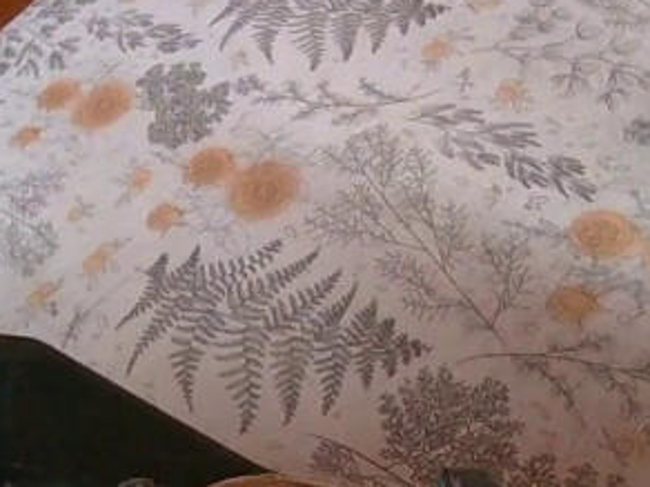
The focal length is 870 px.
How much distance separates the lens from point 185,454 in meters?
0.137

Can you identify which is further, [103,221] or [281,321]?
[103,221]

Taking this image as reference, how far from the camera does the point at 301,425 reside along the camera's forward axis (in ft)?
1.237

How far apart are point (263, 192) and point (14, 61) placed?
0.838ft

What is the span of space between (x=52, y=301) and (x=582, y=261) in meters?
0.269

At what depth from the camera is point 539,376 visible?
1.193ft

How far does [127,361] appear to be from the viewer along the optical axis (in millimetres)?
421

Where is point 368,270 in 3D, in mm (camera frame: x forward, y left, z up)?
(418, -20, -13)

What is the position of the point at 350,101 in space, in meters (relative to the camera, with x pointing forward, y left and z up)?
(0.493, -0.014, 0.081)

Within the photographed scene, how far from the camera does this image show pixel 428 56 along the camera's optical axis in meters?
0.498

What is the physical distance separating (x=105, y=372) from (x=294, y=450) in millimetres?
110

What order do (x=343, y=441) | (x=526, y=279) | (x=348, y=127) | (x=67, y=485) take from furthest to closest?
(x=348, y=127), (x=526, y=279), (x=343, y=441), (x=67, y=485)

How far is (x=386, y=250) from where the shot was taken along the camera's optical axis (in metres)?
0.423

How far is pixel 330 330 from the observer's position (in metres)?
0.403

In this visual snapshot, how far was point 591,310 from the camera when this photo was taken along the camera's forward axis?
0.377 m

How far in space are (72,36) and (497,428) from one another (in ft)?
1.369

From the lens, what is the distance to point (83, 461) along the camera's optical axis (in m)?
0.132

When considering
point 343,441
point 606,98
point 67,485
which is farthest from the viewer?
point 606,98

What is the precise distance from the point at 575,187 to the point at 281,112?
17.4 cm

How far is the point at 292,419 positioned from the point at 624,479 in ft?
0.446

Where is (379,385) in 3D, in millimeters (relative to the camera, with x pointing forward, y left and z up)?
(380, -23, -62)

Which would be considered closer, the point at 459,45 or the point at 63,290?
the point at 63,290

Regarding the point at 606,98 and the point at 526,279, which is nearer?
the point at 526,279
